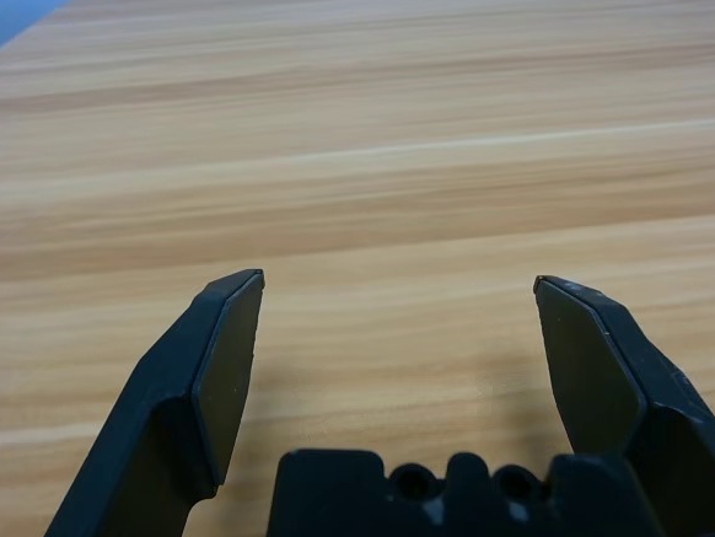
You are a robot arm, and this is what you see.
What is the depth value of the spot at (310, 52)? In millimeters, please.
415 mm
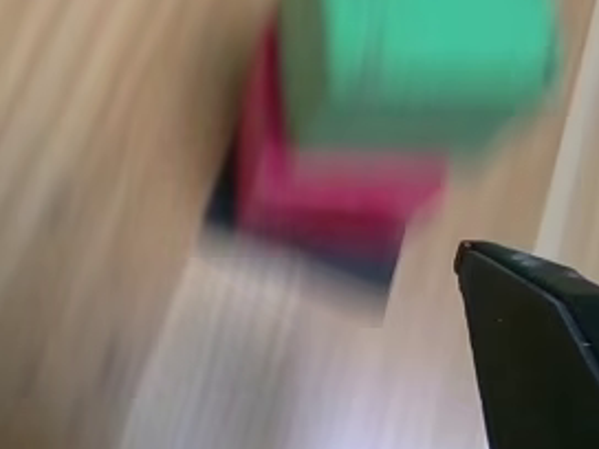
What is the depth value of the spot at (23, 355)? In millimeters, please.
186 mm
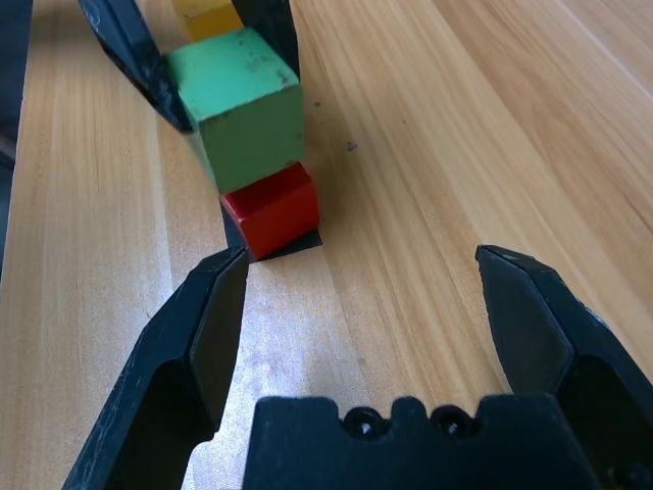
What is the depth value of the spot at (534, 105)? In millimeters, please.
251 mm
